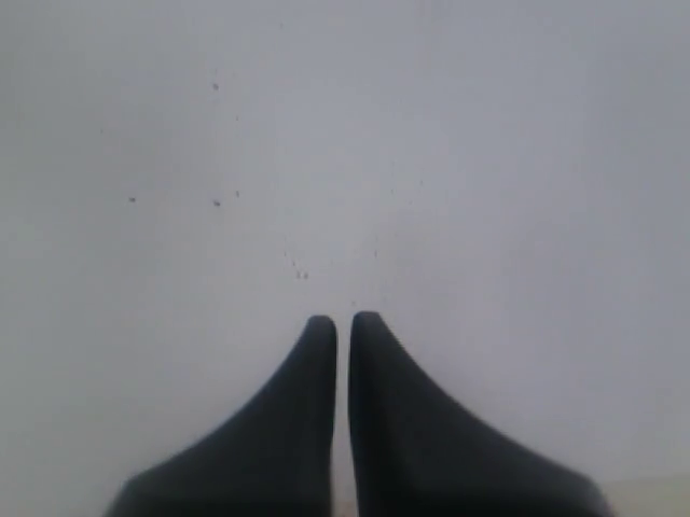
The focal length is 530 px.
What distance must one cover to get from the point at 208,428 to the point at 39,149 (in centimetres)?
39.1

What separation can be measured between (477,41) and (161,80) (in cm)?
40.6

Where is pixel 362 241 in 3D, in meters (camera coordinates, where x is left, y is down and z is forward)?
(-0.025, 0.009, 0.676)

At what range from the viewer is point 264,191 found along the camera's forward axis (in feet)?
2.197

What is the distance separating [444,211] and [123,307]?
415mm

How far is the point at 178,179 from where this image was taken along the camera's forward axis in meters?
0.653

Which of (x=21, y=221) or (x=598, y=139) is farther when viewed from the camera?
(x=598, y=139)

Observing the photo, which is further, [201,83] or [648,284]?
[648,284]

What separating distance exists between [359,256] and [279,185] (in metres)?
0.136

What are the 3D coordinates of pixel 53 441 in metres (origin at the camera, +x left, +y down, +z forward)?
(0.344, 0.246, 0.636)

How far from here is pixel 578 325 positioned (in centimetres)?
72.9

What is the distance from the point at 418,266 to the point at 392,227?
0.060m

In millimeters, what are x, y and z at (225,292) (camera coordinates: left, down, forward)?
(146, 72, 661)

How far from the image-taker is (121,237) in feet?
2.107

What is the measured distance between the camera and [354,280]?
2.217 feet

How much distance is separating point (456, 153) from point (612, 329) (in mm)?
329

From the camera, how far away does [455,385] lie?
0.708 m

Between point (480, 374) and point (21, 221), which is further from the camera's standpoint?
point (480, 374)

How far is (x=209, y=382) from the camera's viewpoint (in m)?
0.661

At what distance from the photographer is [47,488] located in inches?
25.28

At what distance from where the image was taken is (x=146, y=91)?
64.7cm
